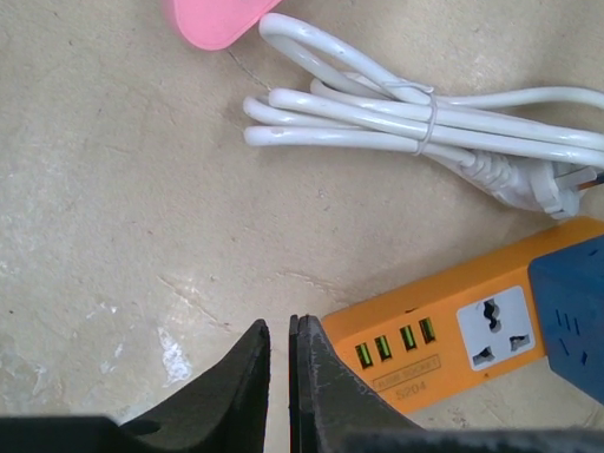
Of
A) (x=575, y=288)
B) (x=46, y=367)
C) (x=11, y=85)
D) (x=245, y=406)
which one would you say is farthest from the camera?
(x=46, y=367)

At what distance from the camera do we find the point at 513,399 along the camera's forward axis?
275 mm

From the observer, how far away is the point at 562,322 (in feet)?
0.697

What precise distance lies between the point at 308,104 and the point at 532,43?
125mm

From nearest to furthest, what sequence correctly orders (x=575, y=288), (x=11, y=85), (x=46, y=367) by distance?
(x=575, y=288) < (x=11, y=85) < (x=46, y=367)

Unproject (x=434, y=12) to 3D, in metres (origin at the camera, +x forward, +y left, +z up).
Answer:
(0.238, -0.062, 0.100)

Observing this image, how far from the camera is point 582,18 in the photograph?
247 millimetres

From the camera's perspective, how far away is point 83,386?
9.65 inches

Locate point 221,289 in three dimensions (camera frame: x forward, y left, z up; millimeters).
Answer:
(246, 39, -31)

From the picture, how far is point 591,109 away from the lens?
25.4cm

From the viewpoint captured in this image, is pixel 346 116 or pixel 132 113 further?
pixel 132 113

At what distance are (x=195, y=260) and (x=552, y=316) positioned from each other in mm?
165

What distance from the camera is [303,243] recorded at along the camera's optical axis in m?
0.248

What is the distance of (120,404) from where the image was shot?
24.9cm

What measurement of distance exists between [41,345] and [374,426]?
0.704ft

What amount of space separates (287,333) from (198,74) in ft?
0.425

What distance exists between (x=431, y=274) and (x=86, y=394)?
0.593 feet

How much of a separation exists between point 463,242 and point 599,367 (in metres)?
0.086

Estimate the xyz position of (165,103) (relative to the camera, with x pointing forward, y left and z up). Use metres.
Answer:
(0.230, 0.061, 0.055)

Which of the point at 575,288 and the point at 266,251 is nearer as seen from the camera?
the point at 575,288

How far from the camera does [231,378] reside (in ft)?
0.321

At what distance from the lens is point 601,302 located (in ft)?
0.598
